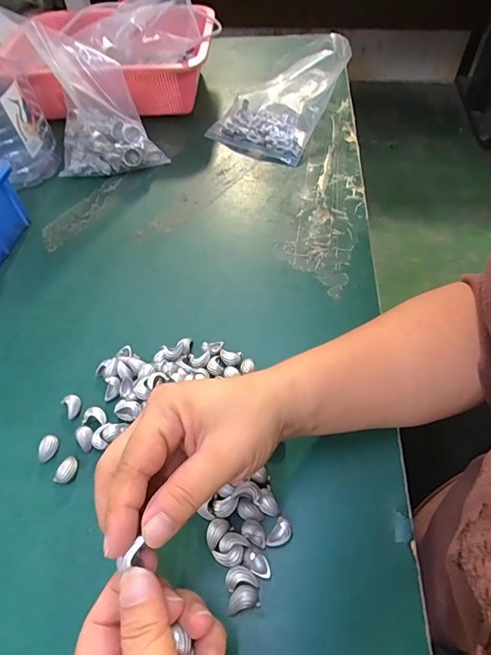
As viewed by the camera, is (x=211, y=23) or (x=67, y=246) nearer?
(x=67, y=246)

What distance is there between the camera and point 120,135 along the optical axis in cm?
50.6

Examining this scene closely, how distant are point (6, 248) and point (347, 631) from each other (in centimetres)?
46.1

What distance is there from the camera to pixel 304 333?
0.373 meters

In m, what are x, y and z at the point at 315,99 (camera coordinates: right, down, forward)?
(0.093, -0.303, 0.542)

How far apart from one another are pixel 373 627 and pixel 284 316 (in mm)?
240

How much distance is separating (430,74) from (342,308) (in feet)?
7.290

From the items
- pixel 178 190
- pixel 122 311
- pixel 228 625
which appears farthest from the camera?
pixel 178 190

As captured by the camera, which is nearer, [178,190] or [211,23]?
[178,190]

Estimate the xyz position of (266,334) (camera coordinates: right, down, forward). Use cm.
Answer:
(1.9, 0.6, 37.6)

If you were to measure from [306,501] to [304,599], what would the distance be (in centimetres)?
5.8

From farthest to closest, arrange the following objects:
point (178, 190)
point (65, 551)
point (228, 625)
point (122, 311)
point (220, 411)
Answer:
point (178, 190) → point (122, 311) → point (65, 551) → point (228, 625) → point (220, 411)

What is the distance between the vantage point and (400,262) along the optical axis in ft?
4.566

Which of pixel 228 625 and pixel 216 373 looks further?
pixel 216 373

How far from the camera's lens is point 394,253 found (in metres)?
1.411

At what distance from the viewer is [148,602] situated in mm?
183

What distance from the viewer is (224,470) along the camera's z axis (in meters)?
0.206

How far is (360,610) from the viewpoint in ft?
0.809

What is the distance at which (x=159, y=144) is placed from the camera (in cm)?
55.9

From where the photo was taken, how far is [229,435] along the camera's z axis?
0.211 meters

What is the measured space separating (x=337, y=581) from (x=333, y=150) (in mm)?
476

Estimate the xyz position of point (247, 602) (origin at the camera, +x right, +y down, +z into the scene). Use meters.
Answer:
(0.001, 0.165, 0.244)

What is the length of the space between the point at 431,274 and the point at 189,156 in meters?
1.084
